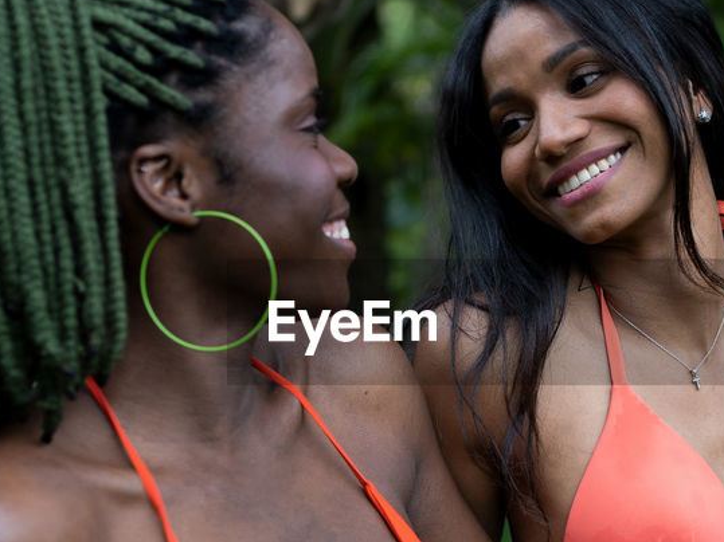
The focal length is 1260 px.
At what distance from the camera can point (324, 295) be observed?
156cm

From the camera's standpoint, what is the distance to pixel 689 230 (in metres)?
1.93

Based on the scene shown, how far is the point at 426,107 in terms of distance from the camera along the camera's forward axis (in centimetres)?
730

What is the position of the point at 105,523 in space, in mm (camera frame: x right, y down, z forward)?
(-275, 274, 1380)

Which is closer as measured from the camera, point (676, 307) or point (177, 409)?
point (177, 409)

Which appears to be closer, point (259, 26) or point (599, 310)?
point (259, 26)

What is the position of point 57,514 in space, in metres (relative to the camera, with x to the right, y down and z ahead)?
(-0.31, 0.25, 1.32)

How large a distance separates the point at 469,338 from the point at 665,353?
1.05 ft

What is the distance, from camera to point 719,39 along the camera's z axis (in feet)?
6.64

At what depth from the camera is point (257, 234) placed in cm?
149

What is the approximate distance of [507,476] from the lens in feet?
6.02

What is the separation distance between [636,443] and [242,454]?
1.96 feet

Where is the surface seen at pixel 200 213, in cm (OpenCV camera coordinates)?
(-18, -6, 147)

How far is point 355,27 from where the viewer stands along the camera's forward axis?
24.2ft

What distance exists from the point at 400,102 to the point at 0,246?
5.93 m

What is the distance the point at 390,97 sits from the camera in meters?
7.20

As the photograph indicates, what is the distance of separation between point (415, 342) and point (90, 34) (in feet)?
2.64

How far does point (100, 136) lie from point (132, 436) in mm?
358

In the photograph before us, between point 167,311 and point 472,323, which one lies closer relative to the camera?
point 167,311

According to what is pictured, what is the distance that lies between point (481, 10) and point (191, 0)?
0.66m

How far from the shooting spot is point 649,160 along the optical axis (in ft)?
6.09
